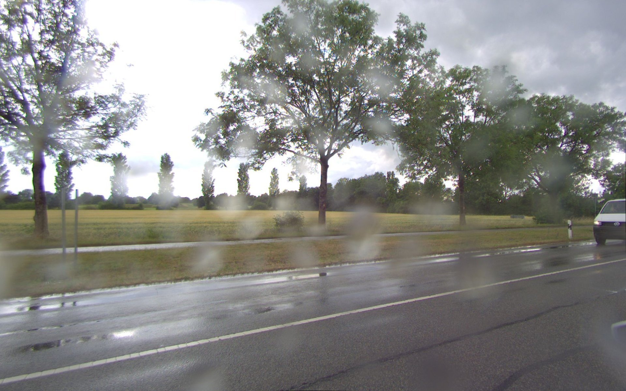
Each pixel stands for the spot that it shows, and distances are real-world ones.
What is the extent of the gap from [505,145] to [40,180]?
26.7m

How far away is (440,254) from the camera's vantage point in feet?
32.6

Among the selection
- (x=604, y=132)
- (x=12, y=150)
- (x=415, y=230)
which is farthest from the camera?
(x=604, y=132)

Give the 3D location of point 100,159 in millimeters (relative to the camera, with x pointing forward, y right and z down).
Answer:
(13625, -9101, -1566)

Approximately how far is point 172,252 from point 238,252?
2075 millimetres

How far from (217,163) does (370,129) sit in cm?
812

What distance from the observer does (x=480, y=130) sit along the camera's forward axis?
20.8 meters

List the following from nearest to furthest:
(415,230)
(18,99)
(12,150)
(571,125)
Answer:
(18,99), (12,150), (415,230), (571,125)

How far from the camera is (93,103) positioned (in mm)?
13490

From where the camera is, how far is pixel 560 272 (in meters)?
6.99

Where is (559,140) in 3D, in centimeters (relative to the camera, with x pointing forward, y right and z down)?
(3260, 2477, -562)

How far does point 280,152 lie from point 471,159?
13774mm

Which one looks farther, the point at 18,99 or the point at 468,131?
the point at 468,131

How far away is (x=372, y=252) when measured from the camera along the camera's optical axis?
10499 millimetres

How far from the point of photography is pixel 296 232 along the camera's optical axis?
17574 mm

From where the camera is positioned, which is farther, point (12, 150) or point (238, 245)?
point (12, 150)

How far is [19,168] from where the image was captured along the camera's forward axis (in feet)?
45.7

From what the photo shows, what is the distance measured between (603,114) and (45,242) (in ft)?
133

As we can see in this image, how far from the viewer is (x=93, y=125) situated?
1400 centimetres

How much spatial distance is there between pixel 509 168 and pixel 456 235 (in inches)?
482

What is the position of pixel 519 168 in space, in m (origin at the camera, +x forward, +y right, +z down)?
(25.08, 15.98, -2.21)

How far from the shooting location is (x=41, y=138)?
510 inches

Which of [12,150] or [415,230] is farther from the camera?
[415,230]
